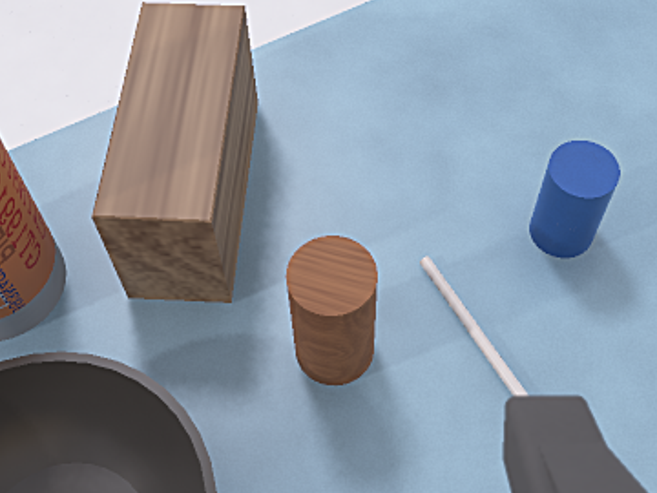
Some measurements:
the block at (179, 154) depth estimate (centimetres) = 29.8
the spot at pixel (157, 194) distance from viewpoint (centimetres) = 29.0
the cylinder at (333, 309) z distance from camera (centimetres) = 27.0
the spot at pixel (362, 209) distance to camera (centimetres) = 35.2
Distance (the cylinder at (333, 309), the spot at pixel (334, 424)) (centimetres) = 5.6
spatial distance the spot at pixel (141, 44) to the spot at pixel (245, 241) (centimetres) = 8.0
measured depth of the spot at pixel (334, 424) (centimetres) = 30.8
